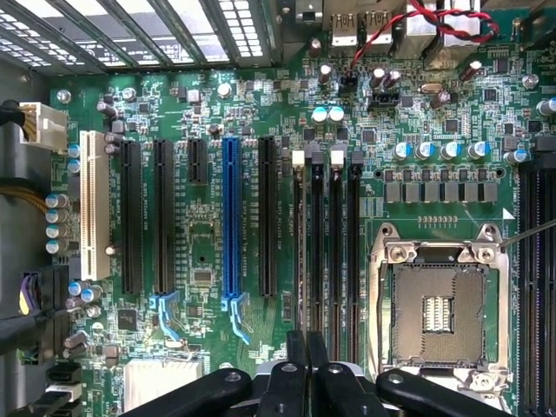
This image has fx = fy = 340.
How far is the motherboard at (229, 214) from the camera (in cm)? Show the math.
True size ~ 27.2 cm
Opposite edges: (54, 216), (528, 211)
Size in pixels = sqrt((528 - 54)**2 + (216 - 211)**2) = 474 px
Depth = focal length * true size / size in pixels = 340 * 27.2 / 474 = 19.5 cm
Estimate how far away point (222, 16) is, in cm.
14.8
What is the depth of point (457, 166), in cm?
19.1
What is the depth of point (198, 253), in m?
0.205
